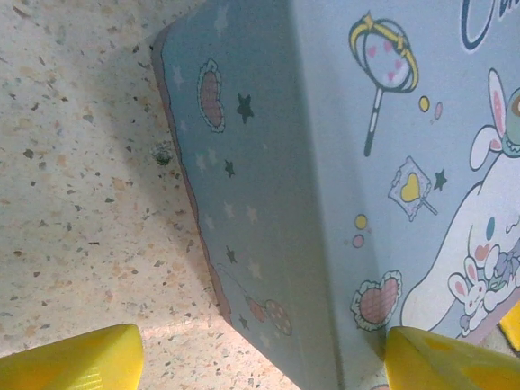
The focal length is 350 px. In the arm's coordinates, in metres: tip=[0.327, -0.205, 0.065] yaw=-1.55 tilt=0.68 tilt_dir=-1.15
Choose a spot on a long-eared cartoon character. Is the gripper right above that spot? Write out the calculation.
Long-eared cartoon character: pixel (492, 246)
Going straight down, the gripper lands at: (179, 277)
Offset right in the image: about 0.077 m
Offset up in the image: about 0.018 m
Image right, in the arm's axes = (cos(yaw), sin(yaw)) = (cos(-1.55), sin(-1.55)) = (0.021, -1.000)
Image up, in the arm's axes = (-sin(yaw), cos(yaw)) = (1.000, 0.021)
Move = offset right * image right + offset up * image up = 0.077 * (0.021, -1.000) + 0.018 * (1.000, 0.021) = (0.020, -0.077) m
Goal = tip + move = (0.327, -0.205) + (0.020, -0.077) = (0.347, -0.282) m
Length of the move = sqrt(0.020^2 + (-0.077)^2) = 0.080 m
Lined up (within 0.02 m)? 0.080 >= 0.02, so no
